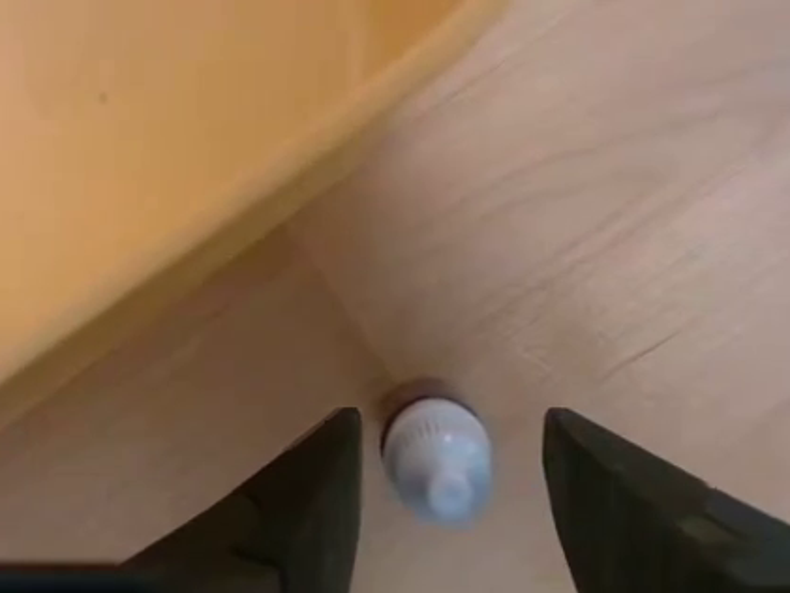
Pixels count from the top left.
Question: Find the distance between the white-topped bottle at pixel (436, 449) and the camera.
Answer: Roughly 0.112 m.

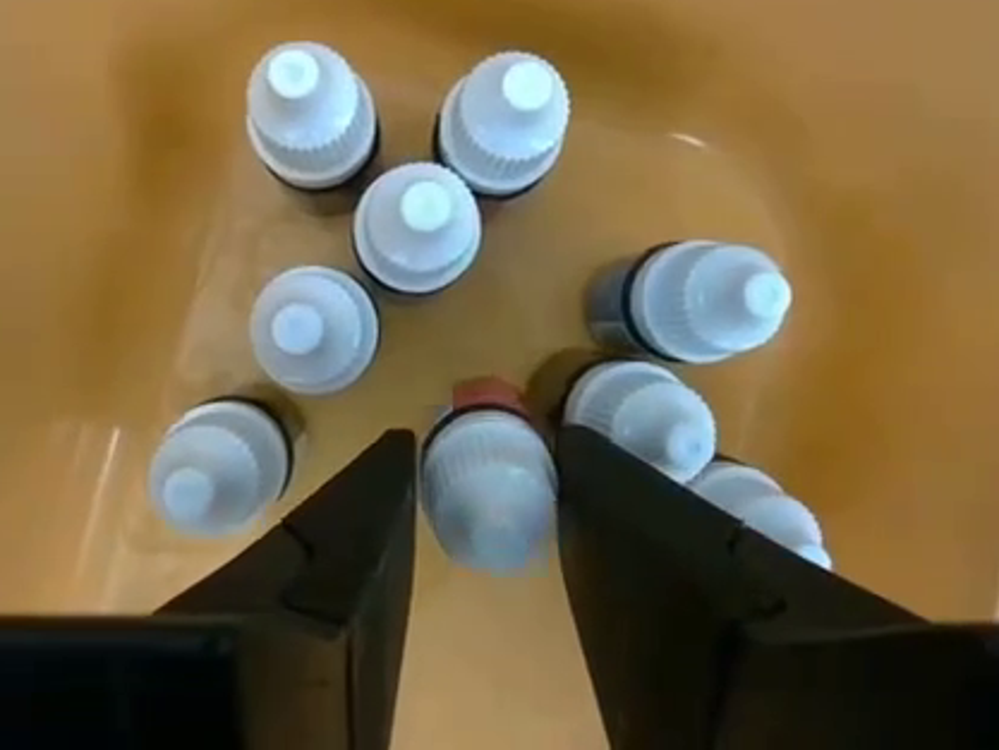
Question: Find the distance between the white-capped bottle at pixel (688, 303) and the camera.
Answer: Roughly 0.107 m.

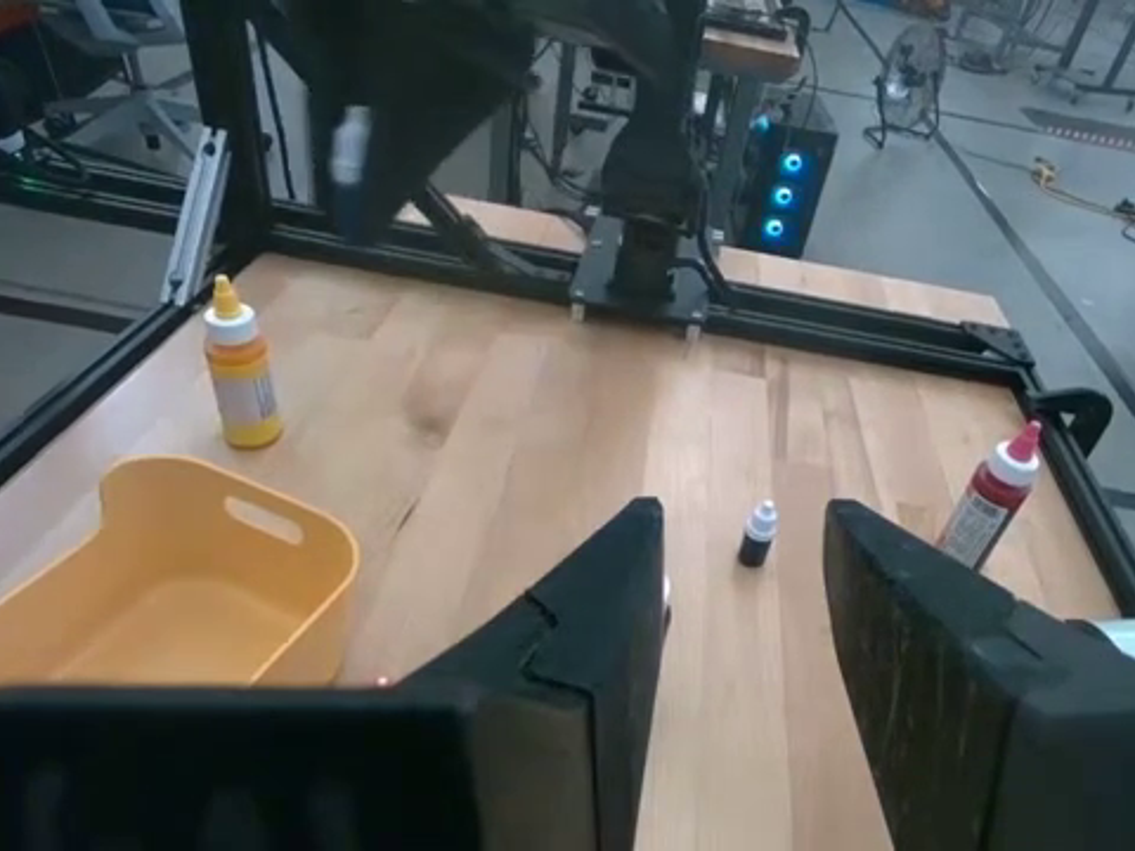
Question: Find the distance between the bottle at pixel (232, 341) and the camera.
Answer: Roughly 0.459 m.

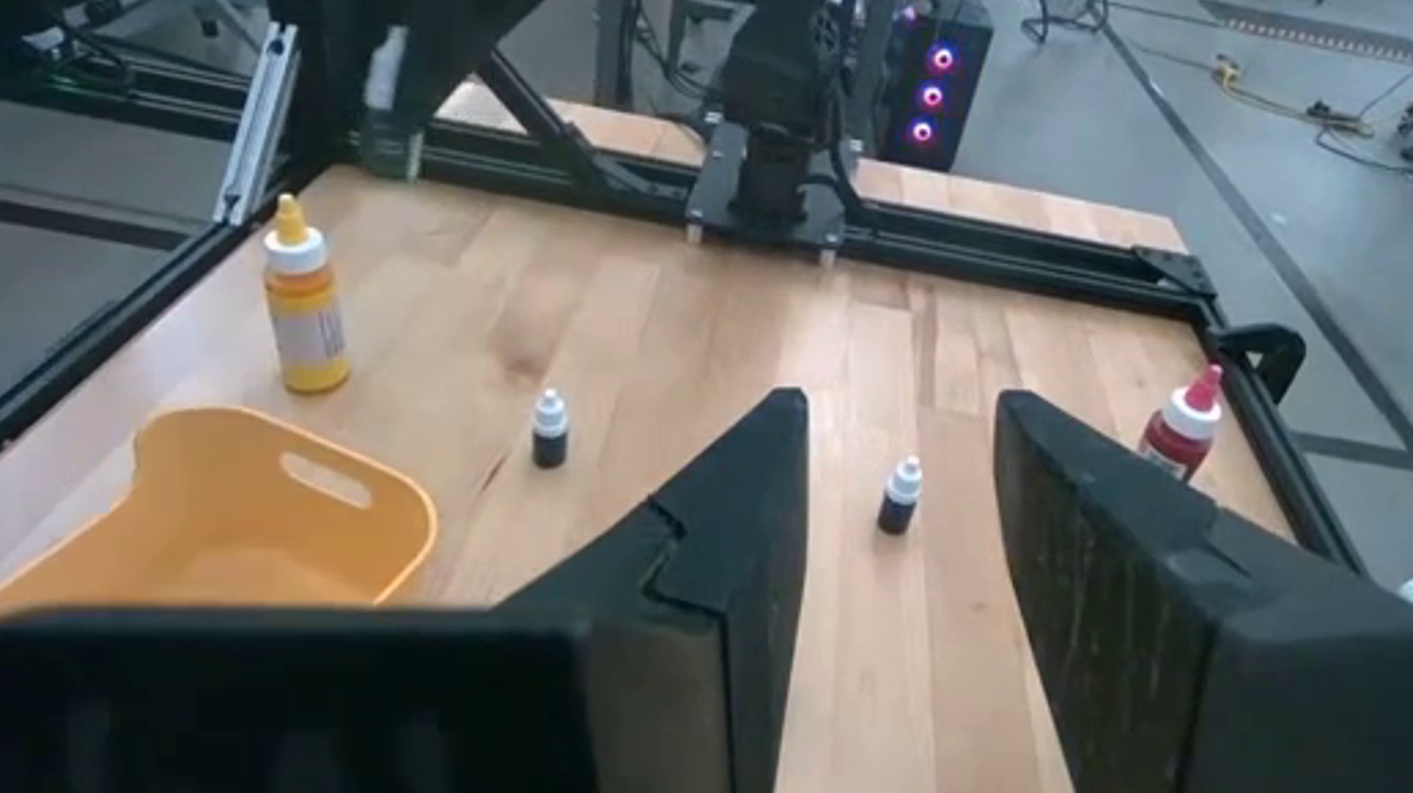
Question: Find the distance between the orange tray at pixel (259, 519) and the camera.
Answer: Roughly 0.405 m.

